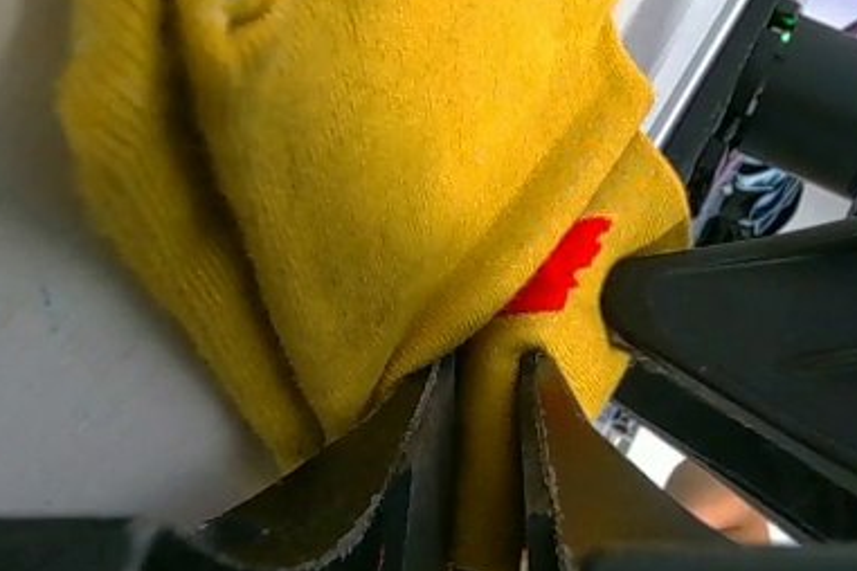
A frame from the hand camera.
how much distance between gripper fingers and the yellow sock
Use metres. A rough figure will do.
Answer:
0.07
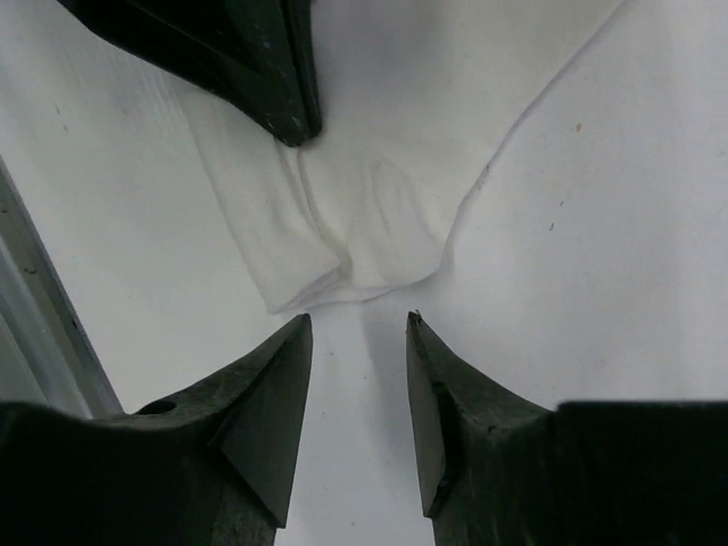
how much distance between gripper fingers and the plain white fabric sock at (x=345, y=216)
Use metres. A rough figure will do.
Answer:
0.06
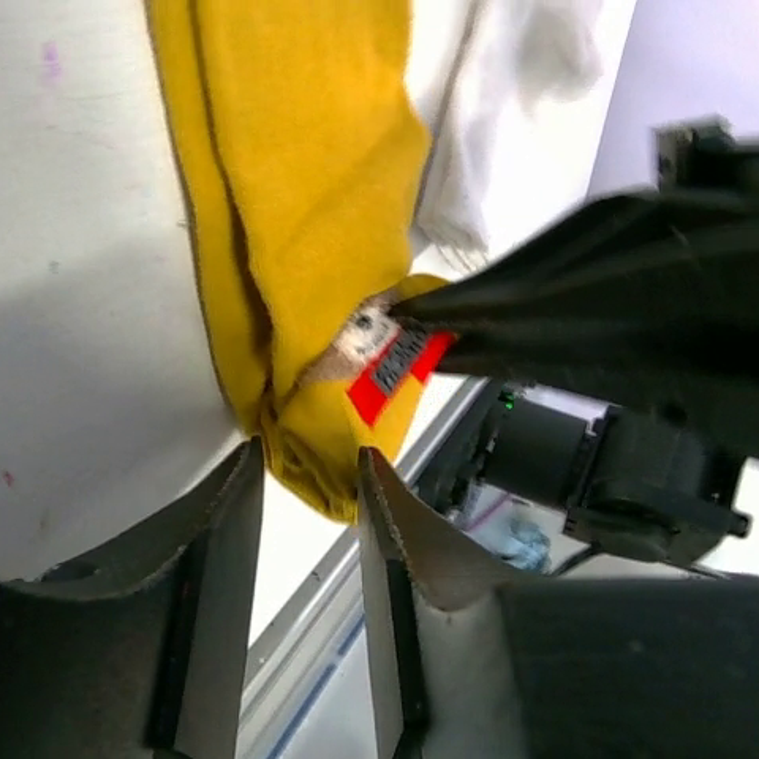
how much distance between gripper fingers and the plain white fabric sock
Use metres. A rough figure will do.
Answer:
0.22
